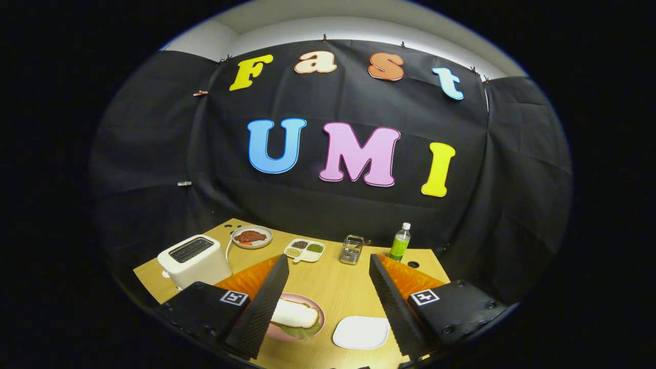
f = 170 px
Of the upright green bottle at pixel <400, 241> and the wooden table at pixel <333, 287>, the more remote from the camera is the upright green bottle.
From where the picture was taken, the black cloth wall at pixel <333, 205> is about 827 millimeters away.
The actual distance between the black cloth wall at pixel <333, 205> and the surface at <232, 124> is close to 819 millimeters.
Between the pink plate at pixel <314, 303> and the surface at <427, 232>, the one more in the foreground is the pink plate at pixel <314, 303>.
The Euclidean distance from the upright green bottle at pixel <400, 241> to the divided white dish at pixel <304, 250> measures 389 millimeters.
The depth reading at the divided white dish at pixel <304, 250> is 661 millimeters.
